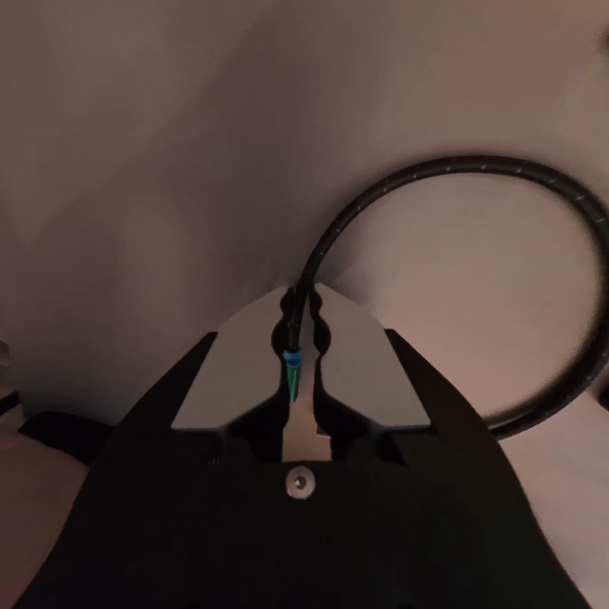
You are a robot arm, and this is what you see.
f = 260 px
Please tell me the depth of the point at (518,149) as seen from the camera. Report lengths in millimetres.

That's 111 mm.

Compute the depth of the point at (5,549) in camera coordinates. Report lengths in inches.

The camera is 5.8 in from the point at (5,549).

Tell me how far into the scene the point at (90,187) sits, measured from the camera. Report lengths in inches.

The depth is 5.7 in.

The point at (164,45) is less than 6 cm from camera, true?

No.

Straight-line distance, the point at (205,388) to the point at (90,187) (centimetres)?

Estimated: 14.8 cm.

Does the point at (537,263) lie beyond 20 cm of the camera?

No.

